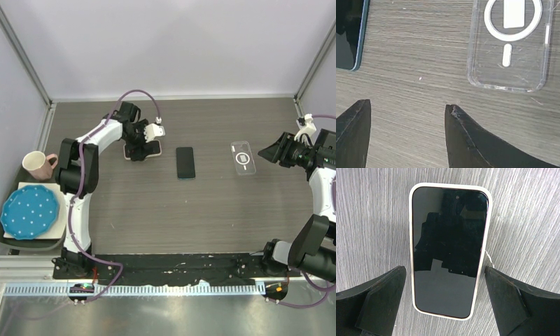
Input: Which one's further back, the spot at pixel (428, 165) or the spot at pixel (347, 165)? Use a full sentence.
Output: Of the spot at pixel (428, 165) and the spot at pixel (347, 165), the more remote from the camera is the spot at pixel (428, 165).
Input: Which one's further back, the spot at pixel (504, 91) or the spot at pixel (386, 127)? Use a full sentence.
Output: Of the spot at pixel (504, 91) and the spot at pixel (386, 127), the more remote from the camera is the spot at pixel (386, 127).
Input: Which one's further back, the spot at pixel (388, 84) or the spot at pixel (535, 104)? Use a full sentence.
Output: Of the spot at pixel (388, 84) and the spot at pixel (535, 104), the more remote from the camera is the spot at pixel (388, 84).
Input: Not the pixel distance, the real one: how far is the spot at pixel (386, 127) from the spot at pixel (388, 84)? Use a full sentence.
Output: As the crow flies, the spot at pixel (386, 127) to the spot at pixel (388, 84) is 2.1 inches.
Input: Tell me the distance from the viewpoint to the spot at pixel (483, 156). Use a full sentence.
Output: The z-distance from the camera to the spot at pixel (483, 156) is 3.3 inches.
